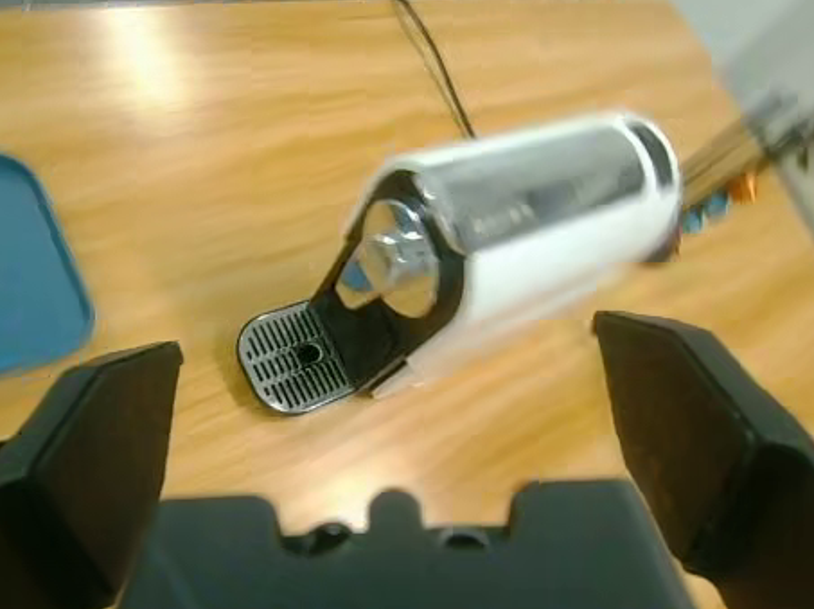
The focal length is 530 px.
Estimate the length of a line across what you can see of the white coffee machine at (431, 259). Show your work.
Actual size ≈ 32.3 cm
Edges: (241, 362), (663, 134)
Apparent size = sqrt((663 - 241)^2 + (362 - 134)^2) = 480 px
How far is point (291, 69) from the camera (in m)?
0.53
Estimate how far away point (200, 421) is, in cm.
39.5
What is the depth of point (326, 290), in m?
0.40
